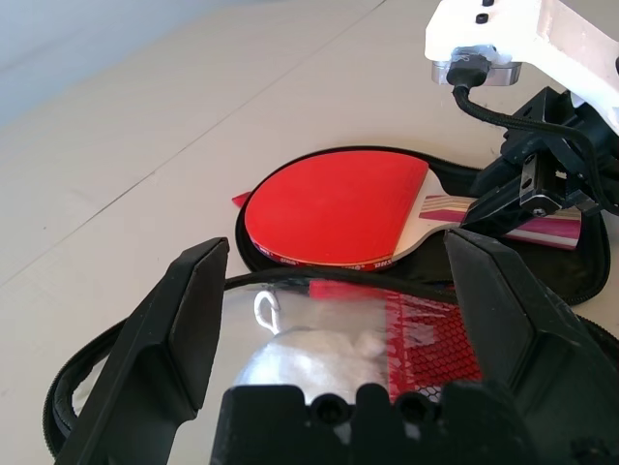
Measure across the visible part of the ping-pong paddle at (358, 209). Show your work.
Actual size: about 17.2 cm
Opposite edges: (246, 209), (466, 209)
Apparent size = 466 - 246 = 220 px
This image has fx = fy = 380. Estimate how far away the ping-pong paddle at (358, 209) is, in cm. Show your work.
Depth = focal length * actual size / apparent size = 380 * 17.2 / 220 = 29.7 cm
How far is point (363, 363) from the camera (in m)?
0.175
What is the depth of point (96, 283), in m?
0.323
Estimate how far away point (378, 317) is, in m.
0.217
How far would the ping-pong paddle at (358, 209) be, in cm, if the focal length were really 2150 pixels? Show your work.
Depth = focal length * actual size / apparent size = 2150 * 17.2 / 220 = 168.1 cm
